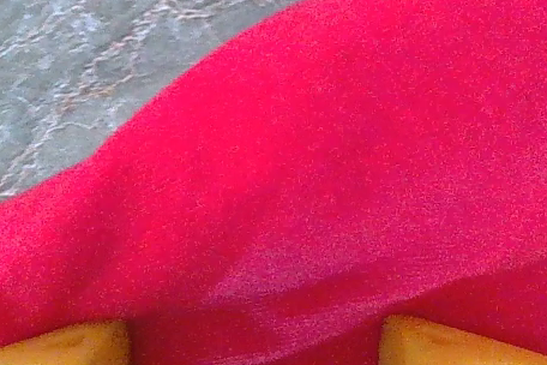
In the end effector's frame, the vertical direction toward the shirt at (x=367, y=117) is up.
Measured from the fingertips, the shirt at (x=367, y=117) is 5 cm away.
